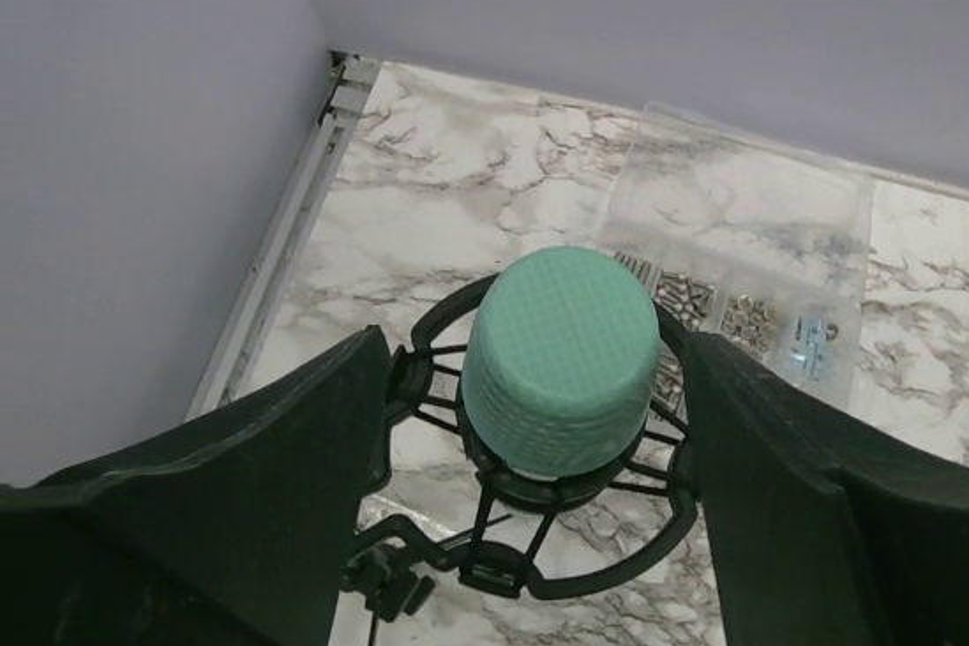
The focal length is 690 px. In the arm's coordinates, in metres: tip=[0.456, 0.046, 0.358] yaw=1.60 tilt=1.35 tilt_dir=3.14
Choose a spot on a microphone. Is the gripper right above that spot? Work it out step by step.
Microphone: at (562, 348)
Going straight down, the gripper lands at: (540, 351)
Error right in the picture ≈ 0.003 m
Error up in the picture ≈ -0.005 m
Picture right, in the arm's axes = (cos(yaw), sin(yaw)) = (cos(1.60), sin(1.60)) = (-0.029, 1.000)
Picture up, in the arm's axes = (-sin(yaw), cos(yaw)) = (-1.000, -0.029)
Move = error right * picture right + error up * picture up = 0.003 * (-0.029, 1.000) + (-0.005) * (-1.000, -0.029) = (0.005, 0.003) m
Goal = tip + move = (0.456, 0.046) + (0.005, 0.003) = (0.461, 0.049) m
Length of the move = sqrt(0.005^2 + 0.003^2) = 0.006 m
Lined up (within 0.02 m)? 0.006 < 0.02, so yes
